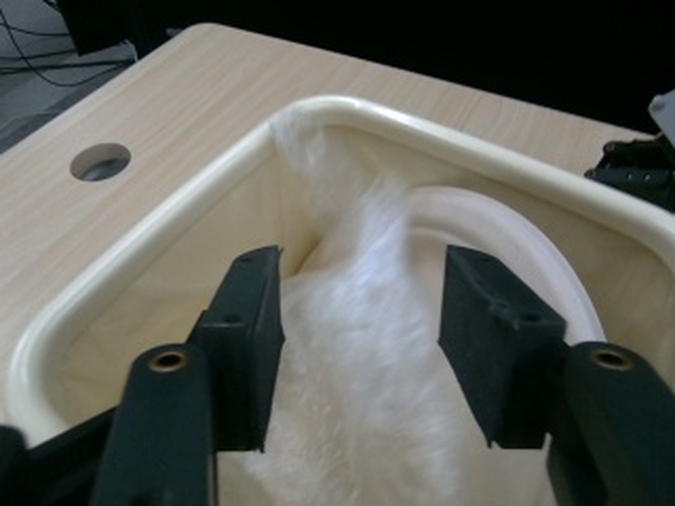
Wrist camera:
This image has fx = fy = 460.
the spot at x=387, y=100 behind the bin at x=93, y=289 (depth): 317 millimetres
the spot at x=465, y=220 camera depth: 166 millimetres
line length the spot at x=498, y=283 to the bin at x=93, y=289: 107 millimetres
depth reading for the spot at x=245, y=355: 72 millimetres
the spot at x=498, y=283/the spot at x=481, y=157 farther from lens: The spot at x=481, y=157
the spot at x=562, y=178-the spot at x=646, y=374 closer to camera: The spot at x=646, y=374
